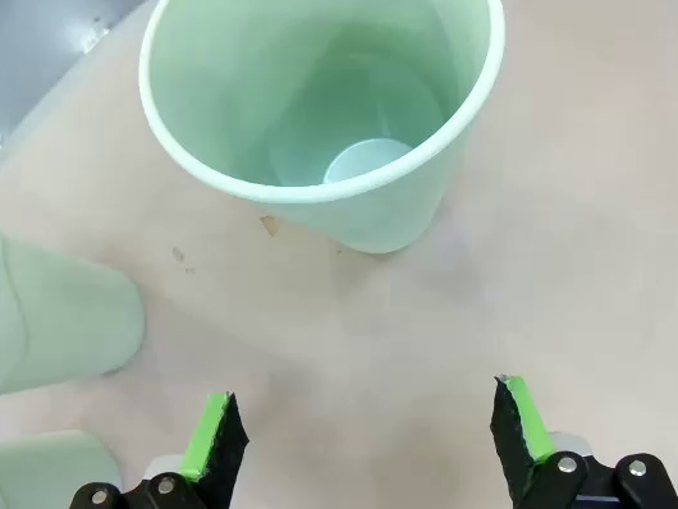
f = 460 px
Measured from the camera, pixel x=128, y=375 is 26 cm away.
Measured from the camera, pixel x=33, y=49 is 149 cm away.
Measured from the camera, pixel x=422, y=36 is 14 cm away.
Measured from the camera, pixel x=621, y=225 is 23 cm away.
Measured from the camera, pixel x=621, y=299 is 22 cm away.
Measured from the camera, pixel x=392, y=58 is 16 cm away.
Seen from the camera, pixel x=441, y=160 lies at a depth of 10 cm.
